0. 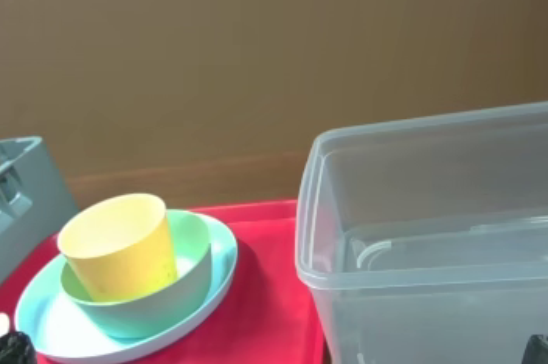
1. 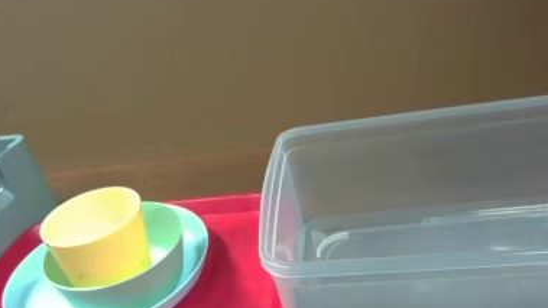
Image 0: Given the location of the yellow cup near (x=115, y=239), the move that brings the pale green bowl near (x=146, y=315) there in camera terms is 2.0 cm to the left, 5.3 cm up and 0.3 cm back.
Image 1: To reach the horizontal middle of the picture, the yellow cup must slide right.
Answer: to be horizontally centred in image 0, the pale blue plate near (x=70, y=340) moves right.
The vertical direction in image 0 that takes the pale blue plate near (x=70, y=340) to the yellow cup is up.
